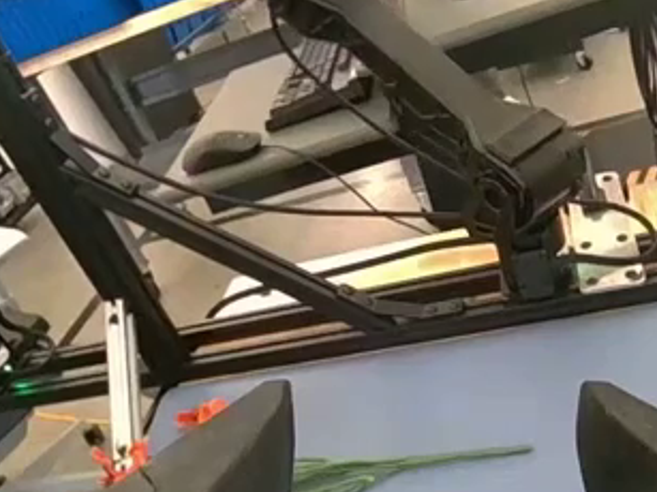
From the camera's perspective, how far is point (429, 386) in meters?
0.547

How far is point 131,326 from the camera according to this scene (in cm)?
65.0

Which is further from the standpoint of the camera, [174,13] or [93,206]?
[174,13]

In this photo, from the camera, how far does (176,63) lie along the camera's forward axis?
308.1 centimetres

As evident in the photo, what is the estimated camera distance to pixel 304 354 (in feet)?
2.092

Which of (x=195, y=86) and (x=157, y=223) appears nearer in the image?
(x=157, y=223)

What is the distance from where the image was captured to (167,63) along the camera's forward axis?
3.088 metres

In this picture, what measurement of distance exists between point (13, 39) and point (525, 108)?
2.116 metres

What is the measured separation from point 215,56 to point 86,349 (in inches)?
96.86

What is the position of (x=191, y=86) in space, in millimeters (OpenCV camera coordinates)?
(-592, -691, 3131)

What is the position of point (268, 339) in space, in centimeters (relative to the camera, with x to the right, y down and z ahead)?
(-5.7, 9.1, 67.4)

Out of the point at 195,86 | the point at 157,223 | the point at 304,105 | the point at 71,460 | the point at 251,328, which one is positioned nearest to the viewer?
the point at 157,223

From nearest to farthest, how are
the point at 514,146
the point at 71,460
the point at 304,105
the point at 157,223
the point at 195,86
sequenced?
1. the point at 514,146
2. the point at 157,223
3. the point at 304,105
4. the point at 71,460
5. the point at 195,86

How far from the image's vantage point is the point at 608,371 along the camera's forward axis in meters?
0.486

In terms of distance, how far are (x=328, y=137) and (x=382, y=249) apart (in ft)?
0.835

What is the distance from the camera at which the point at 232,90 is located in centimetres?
130.3

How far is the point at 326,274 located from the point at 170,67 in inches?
101.09

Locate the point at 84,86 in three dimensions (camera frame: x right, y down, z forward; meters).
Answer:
(-1.057, -0.689, 3.146)

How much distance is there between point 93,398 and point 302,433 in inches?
11.70

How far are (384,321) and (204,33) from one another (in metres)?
2.765

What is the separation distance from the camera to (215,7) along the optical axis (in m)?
2.230

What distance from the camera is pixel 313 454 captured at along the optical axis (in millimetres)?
531

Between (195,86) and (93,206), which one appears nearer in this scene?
(93,206)
